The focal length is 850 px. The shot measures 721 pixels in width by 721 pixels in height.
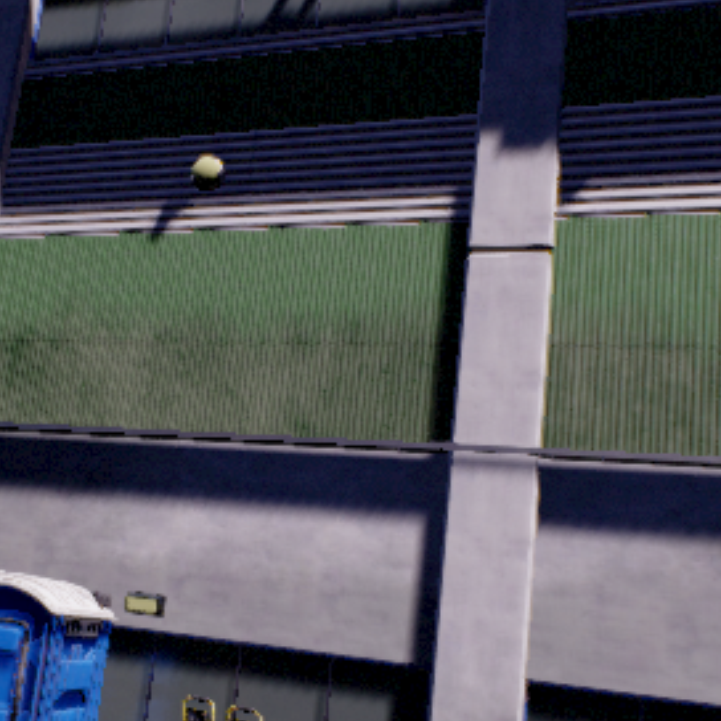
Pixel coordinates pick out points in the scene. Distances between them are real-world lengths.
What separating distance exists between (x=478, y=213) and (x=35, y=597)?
6996mm

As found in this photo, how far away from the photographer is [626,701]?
367 inches

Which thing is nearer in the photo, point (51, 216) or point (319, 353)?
point (319, 353)

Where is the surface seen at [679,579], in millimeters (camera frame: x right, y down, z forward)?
(3369, 2418, 9562)

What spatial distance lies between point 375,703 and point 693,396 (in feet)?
16.4

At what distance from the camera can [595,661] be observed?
9.38m

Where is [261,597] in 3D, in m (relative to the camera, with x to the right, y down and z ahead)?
(-1.25, 2.96, 10.16)

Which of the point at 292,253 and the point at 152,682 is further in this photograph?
the point at 292,253

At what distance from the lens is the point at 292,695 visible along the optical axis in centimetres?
982

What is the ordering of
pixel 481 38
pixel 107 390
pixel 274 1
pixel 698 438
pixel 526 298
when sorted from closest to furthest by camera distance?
1. pixel 698 438
2. pixel 526 298
3. pixel 107 390
4. pixel 481 38
5. pixel 274 1

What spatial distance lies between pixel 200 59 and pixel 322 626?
8378 millimetres

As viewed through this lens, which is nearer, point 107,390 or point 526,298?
point 526,298

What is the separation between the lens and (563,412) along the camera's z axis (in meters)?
10.4

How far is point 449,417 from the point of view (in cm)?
1056

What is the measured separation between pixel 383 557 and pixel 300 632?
134cm

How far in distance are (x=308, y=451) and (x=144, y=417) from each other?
2.36 meters

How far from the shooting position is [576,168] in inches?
448

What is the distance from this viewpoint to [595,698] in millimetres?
9370

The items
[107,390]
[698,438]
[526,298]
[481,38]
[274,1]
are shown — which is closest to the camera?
[698,438]

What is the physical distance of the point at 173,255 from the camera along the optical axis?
11975 millimetres

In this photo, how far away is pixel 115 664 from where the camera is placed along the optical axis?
33.7 feet

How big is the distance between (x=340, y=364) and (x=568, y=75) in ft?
15.0

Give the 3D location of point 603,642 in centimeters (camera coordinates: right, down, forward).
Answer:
(259, 312, 944)
